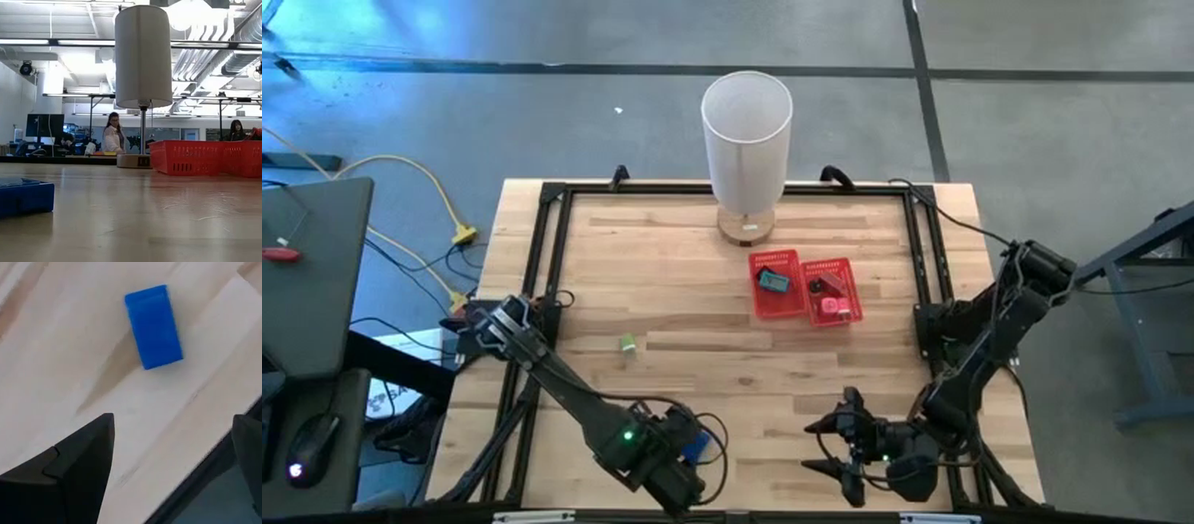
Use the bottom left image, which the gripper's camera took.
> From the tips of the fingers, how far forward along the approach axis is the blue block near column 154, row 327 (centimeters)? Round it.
11 cm.
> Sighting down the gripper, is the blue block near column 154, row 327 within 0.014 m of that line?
No.
